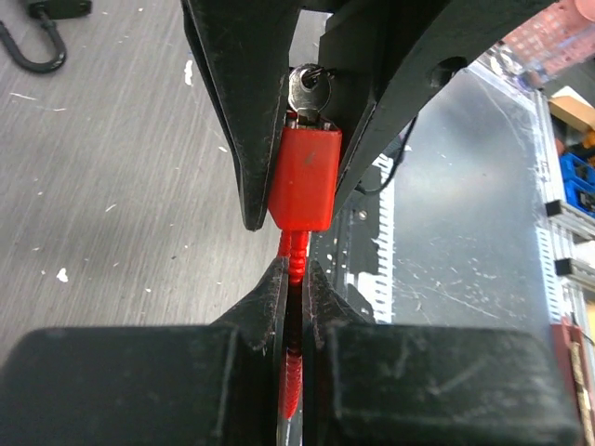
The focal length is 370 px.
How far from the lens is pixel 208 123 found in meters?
0.378

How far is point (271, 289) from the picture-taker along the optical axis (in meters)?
0.106

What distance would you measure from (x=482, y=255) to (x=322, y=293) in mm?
512

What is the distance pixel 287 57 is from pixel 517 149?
2.481 ft

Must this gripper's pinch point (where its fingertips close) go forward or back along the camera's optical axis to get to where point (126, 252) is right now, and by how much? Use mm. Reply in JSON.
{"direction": "forward", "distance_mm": 153}

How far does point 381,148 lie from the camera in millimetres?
105

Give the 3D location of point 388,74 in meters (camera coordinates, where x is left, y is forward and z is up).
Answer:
(-0.021, 0.084, 0.035)

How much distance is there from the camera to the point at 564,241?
0.680 meters

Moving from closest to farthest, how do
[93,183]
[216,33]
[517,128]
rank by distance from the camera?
1. [216,33]
2. [93,183]
3. [517,128]

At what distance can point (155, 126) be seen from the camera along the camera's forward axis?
1.141ft

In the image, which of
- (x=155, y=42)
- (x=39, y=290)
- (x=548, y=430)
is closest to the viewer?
(x=548, y=430)

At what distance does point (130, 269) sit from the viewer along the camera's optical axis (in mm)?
301

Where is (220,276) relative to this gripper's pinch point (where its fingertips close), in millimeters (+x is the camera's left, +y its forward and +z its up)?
(69, 187, -31)

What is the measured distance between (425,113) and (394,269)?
27.7 centimetres

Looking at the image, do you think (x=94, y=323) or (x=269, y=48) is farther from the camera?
(x=94, y=323)

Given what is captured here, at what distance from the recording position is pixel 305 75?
10.8 centimetres

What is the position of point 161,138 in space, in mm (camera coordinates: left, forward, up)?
(130, 347, 82)

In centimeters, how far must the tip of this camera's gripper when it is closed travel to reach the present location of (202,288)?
19.9

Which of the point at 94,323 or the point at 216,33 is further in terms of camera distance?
the point at 94,323

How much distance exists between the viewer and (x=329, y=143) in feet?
0.325

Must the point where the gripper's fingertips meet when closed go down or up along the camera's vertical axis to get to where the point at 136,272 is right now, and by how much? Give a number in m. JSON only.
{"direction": "down", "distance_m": 0.023}

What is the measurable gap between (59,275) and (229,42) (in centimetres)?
27.5

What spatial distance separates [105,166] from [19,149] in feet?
0.201

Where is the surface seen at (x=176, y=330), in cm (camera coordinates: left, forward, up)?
(1.2, 3.5, -1.0)

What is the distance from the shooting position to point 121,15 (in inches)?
14.32

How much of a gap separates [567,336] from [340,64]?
2.095 ft

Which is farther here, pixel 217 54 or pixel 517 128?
pixel 517 128
